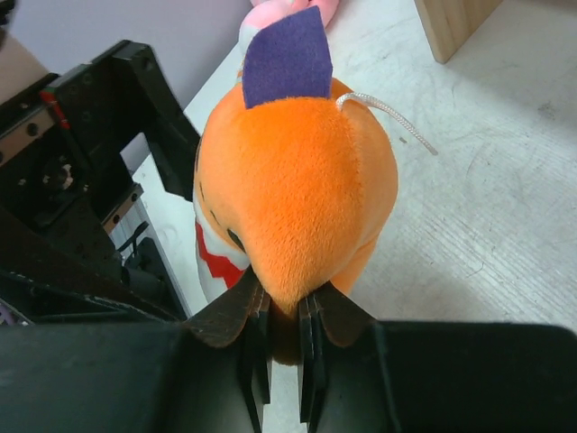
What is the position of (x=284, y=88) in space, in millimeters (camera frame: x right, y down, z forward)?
(-1, -41, 114)

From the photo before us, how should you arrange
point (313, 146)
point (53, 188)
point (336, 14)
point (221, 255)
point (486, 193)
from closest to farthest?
point (313, 146) < point (221, 255) < point (53, 188) < point (486, 193) < point (336, 14)

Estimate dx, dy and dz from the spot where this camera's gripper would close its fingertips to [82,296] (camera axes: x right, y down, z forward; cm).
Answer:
(-8.7, 1.7, 0.5)

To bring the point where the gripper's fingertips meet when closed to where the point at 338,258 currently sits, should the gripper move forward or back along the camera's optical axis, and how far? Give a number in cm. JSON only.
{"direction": "back", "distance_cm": 4.3}

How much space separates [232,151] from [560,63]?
361mm

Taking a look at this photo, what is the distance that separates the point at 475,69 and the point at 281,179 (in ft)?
1.174

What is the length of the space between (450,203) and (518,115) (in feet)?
0.337

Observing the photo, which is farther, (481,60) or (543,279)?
(481,60)

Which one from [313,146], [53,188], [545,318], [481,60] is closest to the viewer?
[313,146]

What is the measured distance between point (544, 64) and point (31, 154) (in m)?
0.415

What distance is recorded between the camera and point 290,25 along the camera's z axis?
0.111 m

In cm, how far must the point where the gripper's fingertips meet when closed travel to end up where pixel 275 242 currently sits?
4.9

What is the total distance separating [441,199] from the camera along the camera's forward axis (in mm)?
345

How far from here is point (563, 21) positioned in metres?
0.333

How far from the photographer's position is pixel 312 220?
102mm

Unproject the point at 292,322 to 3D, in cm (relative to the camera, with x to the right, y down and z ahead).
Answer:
(0.2, 3.1, 10.3)

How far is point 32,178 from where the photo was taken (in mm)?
172

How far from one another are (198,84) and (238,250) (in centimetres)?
60.0

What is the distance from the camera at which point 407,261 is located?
345mm

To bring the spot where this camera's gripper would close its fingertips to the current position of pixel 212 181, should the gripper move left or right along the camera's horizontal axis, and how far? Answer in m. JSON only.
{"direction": "left", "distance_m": 0.023}

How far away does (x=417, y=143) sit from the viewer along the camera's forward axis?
1.238 feet

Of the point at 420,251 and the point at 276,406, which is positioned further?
the point at 276,406

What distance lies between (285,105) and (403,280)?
0.273 metres

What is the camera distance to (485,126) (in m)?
0.343

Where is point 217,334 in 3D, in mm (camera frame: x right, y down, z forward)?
(-14, 24, 70)

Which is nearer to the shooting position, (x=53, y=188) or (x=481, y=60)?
(x=53, y=188)

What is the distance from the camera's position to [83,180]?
0.644 feet
